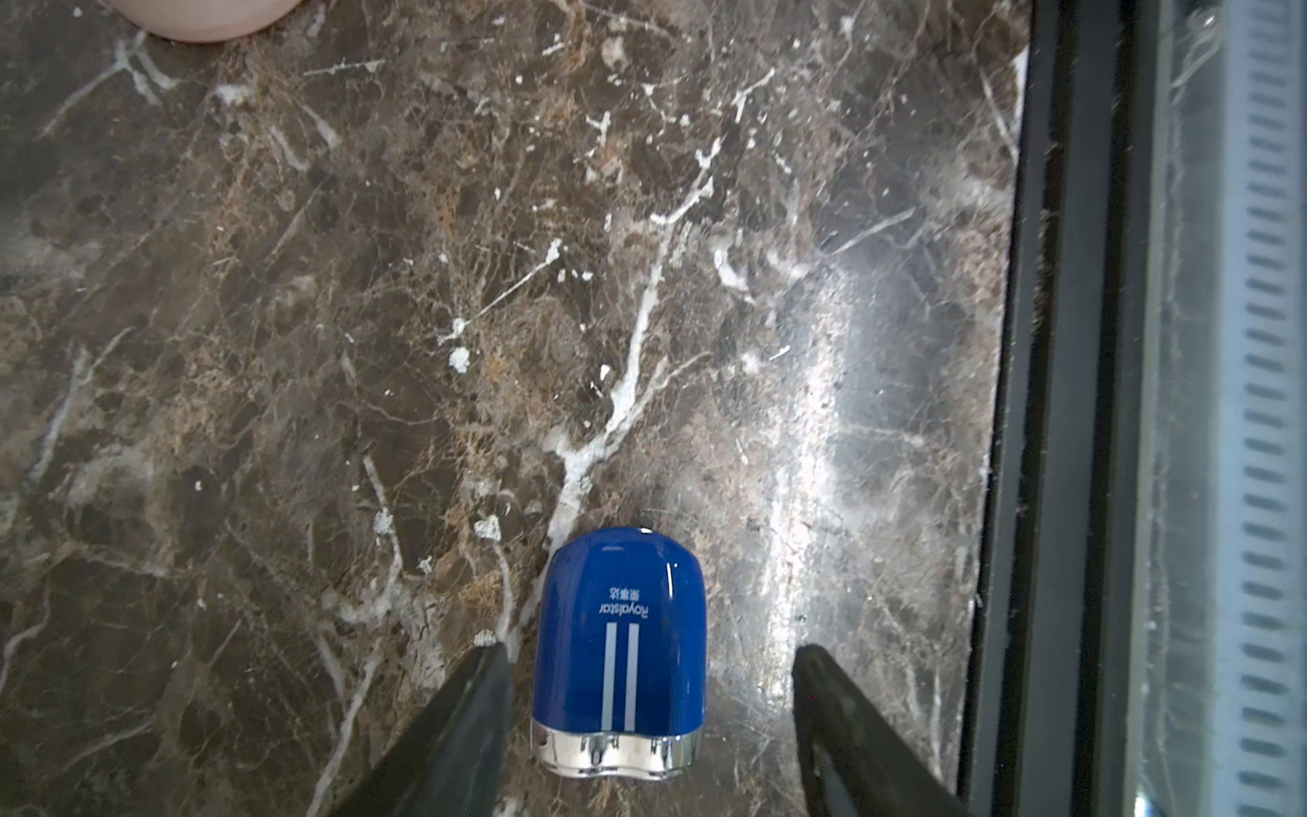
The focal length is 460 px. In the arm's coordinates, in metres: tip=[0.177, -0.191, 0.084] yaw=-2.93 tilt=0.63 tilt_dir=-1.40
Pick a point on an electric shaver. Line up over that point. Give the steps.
Electric shaver: pixel (621, 651)
Going straight down, the gripper lands at: (645, 605)
Error right in the image ≈ -0.008 m
Error up in the image ≈ -0.013 m
Image right, in the arm's axes = (cos(yaw), sin(yaw)) = (cos(-2.93), sin(-2.93)) = (-0.978, -0.210)
Image up, in the arm's axes = (-sin(yaw), cos(yaw)) = (0.210, -0.978)
Move = error right * image right + error up * image up = -0.008 * (-0.978, -0.210) + (-0.013) * (0.210, -0.978) = (0.005, 0.014) m
Target = tip + move = (0.177, -0.191) + (0.005, 0.014) = (0.182, -0.177) m
Length of the move = sqrt(0.005^2 + 0.014^2) = 0.015 m
Lined up already (within 0.02 m)? 0.015 < 0.02, so yes
